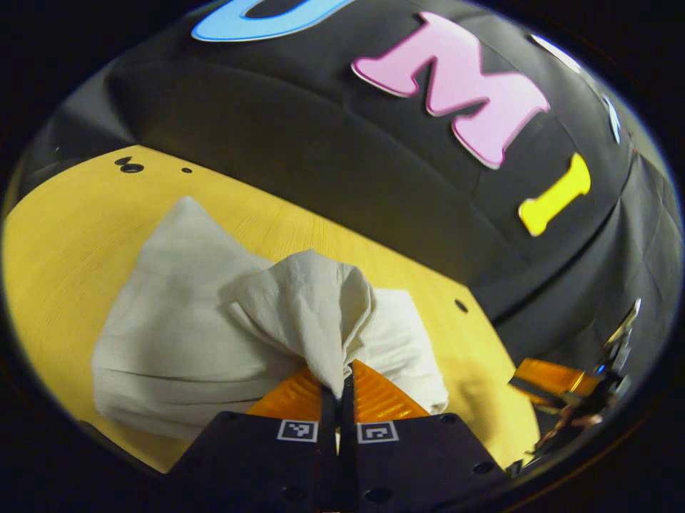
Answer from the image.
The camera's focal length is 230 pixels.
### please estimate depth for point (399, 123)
Around 0.252 m.

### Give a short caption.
Gripper pinching pale fabric

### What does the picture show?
A robot gripper with orange fingers pinches a pale folded cloth on a wooden table, in front of a black backdrop with colourful letters.

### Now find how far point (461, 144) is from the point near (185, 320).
Around 0.398 m, point to point.

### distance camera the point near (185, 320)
0.120 m or so.

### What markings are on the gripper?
Black-and-white square markers

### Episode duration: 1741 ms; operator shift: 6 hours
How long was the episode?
1741 ms

